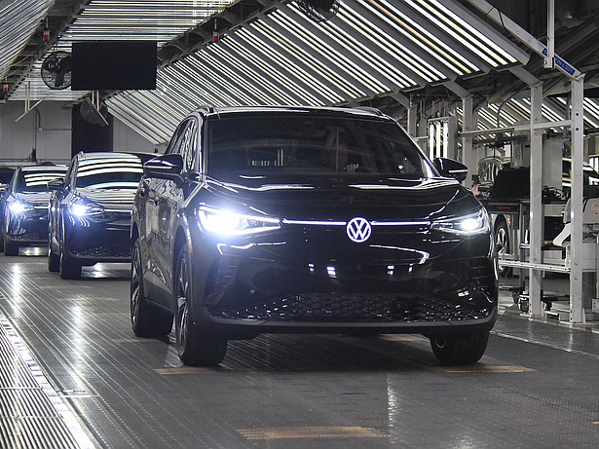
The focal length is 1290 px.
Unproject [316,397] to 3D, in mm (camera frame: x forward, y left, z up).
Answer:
(6786, -87, -912)

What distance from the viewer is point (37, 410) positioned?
20.8 ft

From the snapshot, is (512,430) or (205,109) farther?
(205,109)

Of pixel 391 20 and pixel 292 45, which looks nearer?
pixel 391 20

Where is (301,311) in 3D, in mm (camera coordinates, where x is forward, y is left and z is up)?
(7355, -11, -494)

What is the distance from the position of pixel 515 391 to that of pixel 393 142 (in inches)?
91.1

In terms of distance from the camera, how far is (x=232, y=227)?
24.4 ft

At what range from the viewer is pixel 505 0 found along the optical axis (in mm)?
14585

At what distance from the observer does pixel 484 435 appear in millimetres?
5767

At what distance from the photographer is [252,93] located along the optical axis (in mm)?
25781

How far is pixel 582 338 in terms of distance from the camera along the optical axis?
10.3 m

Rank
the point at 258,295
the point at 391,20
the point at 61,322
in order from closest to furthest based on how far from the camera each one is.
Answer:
the point at 258,295 → the point at 61,322 → the point at 391,20

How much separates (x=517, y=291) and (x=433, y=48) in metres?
3.56

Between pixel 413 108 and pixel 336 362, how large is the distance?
10.2 m

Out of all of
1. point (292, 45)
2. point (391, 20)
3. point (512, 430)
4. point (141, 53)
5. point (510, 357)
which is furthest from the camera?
point (141, 53)

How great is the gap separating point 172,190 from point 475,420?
10.3 ft

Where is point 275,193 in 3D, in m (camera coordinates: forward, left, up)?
(7.59, 0.14, 0.18)

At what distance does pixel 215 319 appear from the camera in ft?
24.2

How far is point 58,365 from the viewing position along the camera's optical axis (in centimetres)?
800

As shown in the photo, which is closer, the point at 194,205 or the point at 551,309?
the point at 194,205

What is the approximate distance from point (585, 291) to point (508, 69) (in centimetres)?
313

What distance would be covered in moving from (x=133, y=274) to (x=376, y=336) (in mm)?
1934

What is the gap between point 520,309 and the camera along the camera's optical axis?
13.0 meters
